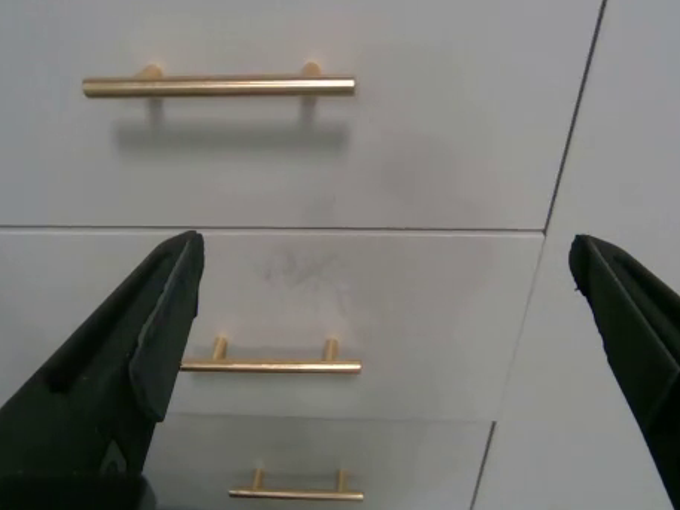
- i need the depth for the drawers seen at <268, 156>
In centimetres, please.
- ~32 cm
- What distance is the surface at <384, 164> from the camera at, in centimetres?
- ~32 cm
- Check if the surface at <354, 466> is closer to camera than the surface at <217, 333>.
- No
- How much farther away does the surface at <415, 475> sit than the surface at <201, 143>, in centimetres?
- ~28 cm
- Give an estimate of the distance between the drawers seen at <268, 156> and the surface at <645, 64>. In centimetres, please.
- ~23 cm
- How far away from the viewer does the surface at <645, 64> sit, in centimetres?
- ~27 cm
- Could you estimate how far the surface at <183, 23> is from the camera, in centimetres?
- ~27 cm
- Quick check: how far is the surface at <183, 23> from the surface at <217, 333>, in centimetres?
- ~26 cm
